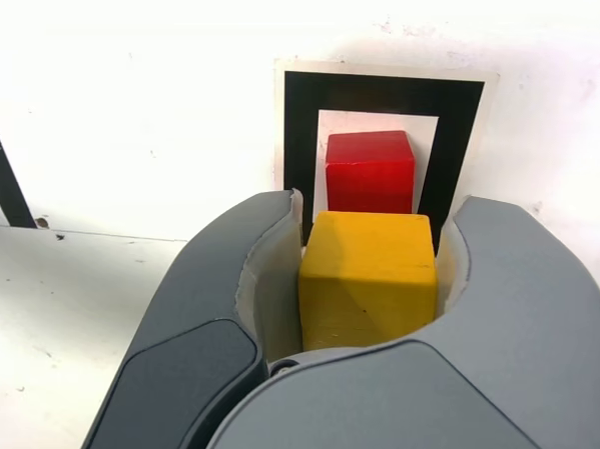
Q: the surface at (19, 434) further from lens than the red cube @ (370, 170)
A: yes
Q: Quick one: depth of the surface at (34, 120)?
A: 22.1 centimetres
Q: nearer the camera? the surface at (109, 344) or the surface at (161, 255)
A: the surface at (161, 255)
Q: In this picture, how far from the camera is the surface at (10, 231)?
A: 26.8 centimetres
